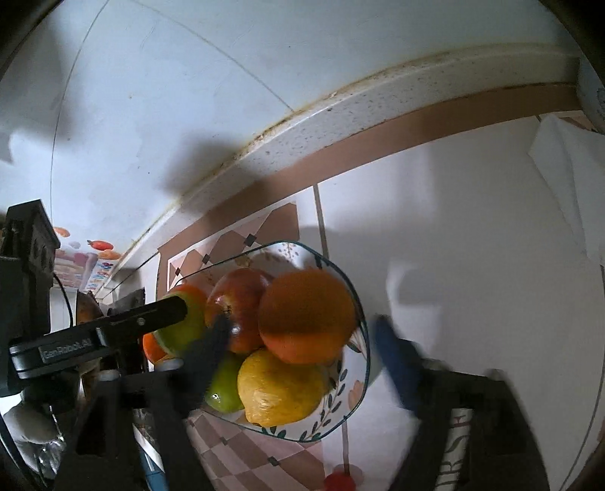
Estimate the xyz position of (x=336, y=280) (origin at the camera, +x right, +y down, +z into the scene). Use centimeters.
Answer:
(1.7, 1.2, 11.3)

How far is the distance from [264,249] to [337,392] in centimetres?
11.7

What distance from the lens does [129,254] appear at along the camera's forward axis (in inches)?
14.15

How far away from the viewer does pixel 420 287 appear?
130mm

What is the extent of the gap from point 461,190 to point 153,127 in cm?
23.2

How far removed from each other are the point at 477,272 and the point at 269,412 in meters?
0.144

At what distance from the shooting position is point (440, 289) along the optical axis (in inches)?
4.81

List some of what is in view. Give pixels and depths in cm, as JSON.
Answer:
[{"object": "yellow lemon", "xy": [281, 389], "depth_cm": 11.0}]

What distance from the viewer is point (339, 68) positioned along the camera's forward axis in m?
0.119

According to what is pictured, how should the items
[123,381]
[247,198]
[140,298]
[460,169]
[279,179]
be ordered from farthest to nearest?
[140,298] > [247,198] > [279,179] > [460,169] > [123,381]

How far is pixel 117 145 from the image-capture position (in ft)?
0.457

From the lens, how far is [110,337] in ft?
0.292

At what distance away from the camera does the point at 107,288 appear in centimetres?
56.1

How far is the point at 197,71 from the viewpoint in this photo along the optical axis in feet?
0.342

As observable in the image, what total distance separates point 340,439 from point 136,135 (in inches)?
11.51

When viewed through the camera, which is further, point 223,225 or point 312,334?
point 223,225

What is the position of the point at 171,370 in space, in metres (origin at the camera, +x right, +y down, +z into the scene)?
(-0.044, 0.039, 0.064)

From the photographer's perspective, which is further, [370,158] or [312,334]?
[370,158]
